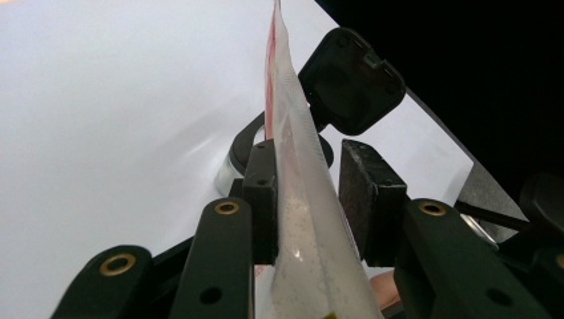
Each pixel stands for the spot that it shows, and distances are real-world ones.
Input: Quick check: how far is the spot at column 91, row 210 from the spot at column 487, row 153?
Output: About 146.8 cm.
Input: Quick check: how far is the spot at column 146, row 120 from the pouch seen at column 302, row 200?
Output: About 25.2 cm.
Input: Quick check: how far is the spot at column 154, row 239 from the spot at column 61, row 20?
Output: About 24.4 cm.
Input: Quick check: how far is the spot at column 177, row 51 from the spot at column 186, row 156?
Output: About 13.1 cm.
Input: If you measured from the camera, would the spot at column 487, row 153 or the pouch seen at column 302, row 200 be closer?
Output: The pouch seen at column 302, row 200.
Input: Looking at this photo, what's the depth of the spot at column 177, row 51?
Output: About 32.9 cm.
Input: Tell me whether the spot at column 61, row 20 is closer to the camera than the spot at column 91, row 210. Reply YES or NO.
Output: NO.
